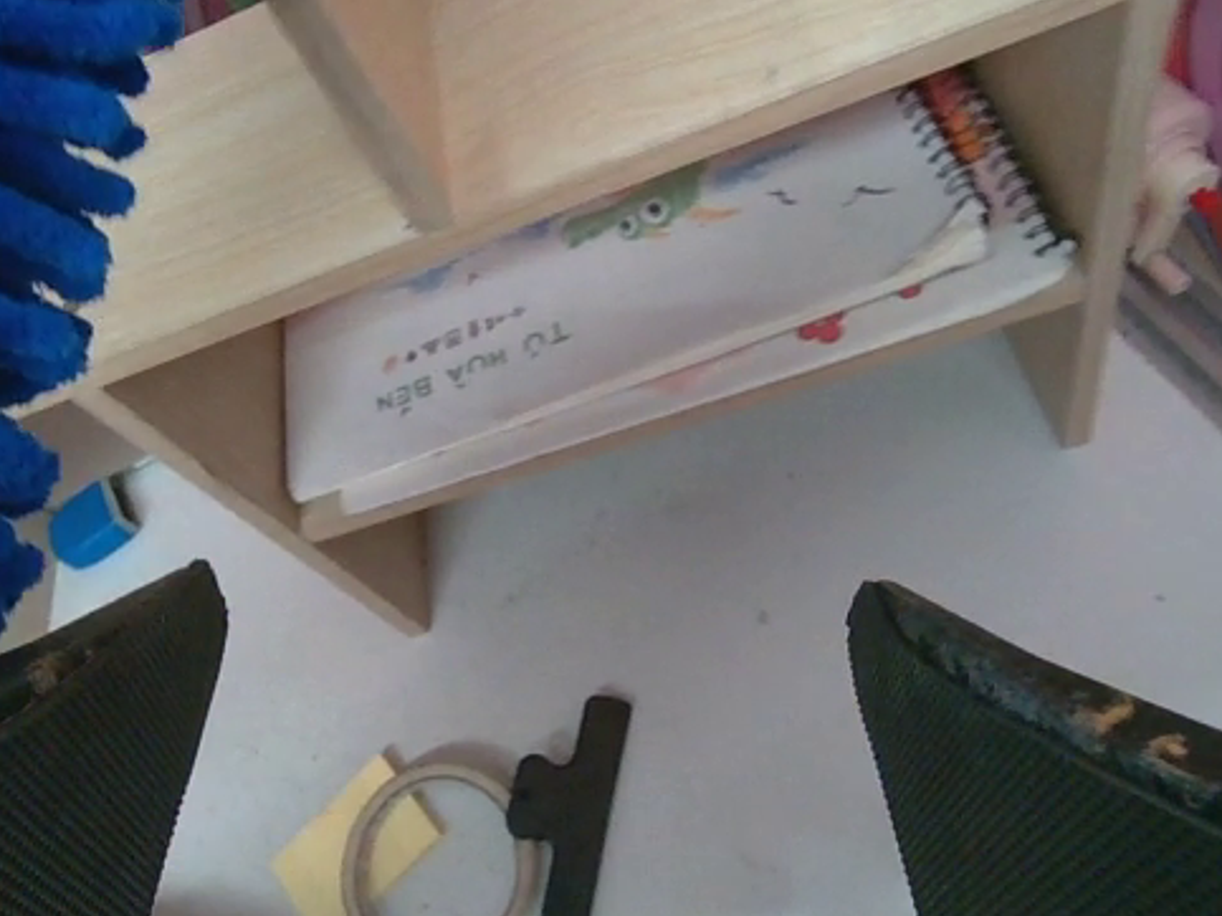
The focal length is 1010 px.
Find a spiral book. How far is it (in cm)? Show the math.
Position in the image: (760, 241)
Opposite edges: (289, 415), (965, 165)
Apparent size = √((965 − 289)² + (415 − 165)²) = 721 px
True size ≈ 28.0 cm
Distance = focal length × true size ÷ apparent size = 1010 × 28.0 ÷ 721 = 39.2 cm
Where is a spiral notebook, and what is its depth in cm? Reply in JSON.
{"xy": [1030, 256], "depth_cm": 34.2}
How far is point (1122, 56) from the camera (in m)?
0.263
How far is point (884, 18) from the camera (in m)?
0.255
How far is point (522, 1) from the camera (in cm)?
30.8
